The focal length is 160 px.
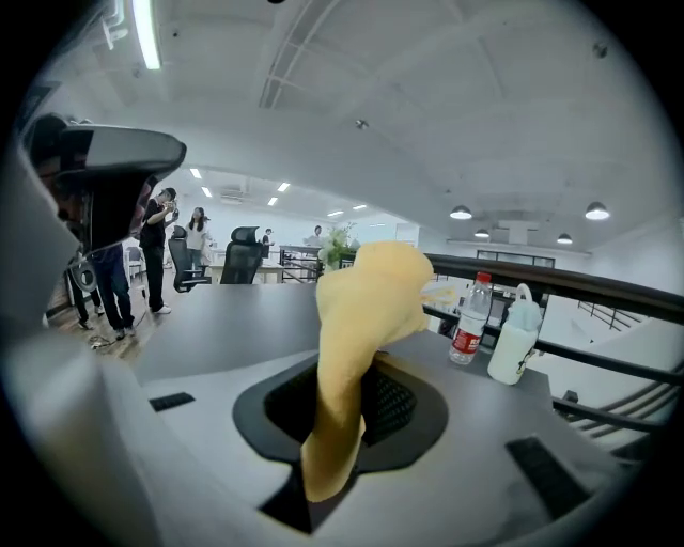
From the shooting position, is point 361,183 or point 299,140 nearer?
point 299,140

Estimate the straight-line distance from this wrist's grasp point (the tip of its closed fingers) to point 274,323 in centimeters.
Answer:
44.2

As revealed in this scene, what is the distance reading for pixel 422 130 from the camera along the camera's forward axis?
7.524ft

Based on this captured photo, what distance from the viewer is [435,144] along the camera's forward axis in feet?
8.262

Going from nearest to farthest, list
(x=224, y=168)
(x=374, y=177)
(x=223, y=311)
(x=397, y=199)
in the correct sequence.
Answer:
(x=223, y=311)
(x=224, y=168)
(x=374, y=177)
(x=397, y=199)

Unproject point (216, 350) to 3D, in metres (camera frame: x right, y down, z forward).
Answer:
(-0.289, 0.184, 0.290)

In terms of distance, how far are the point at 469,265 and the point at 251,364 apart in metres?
0.691

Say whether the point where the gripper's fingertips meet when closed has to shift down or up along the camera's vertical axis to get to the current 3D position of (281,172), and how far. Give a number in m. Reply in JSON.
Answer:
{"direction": "up", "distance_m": 1.740}

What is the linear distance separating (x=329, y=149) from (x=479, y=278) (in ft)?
10.971

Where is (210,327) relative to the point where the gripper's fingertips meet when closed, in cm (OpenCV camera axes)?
(-37.3, 11.0, 26.4)

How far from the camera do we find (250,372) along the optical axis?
0.715 ft

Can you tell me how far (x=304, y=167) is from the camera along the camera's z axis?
8.437ft

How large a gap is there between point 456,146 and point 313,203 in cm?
500.9

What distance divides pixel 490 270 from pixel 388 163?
384.5cm

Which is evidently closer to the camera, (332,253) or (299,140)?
(332,253)

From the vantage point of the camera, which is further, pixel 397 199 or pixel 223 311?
pixel 397 199

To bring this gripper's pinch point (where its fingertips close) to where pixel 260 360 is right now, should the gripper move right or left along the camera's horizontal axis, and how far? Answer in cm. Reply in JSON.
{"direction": "left", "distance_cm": 17.1}

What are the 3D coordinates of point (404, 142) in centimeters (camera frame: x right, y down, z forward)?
(128.9, -268.5, 273.9)

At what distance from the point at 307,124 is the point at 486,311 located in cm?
348.2

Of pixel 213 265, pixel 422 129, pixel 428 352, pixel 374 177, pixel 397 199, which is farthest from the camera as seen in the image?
pixel 397 199

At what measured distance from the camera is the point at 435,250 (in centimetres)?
534.3

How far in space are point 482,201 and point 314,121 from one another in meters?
4.928

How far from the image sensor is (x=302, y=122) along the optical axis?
7.263 feet

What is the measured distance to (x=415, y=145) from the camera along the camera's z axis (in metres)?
2.740

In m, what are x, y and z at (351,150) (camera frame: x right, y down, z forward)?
(0.164, -2.435, 2.814)

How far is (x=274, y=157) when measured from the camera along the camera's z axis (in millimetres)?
2267

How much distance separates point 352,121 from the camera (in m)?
2.360
